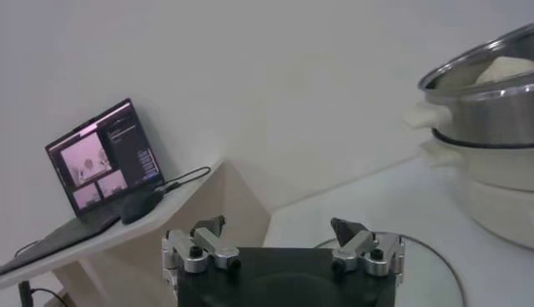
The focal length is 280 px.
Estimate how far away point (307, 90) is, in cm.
68.1
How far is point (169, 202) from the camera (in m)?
0.543
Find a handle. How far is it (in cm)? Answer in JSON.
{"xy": [427, 115], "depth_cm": 34.7}
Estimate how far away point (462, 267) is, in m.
0.358
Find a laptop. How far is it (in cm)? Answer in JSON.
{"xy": [106, 168], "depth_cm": 82.1}
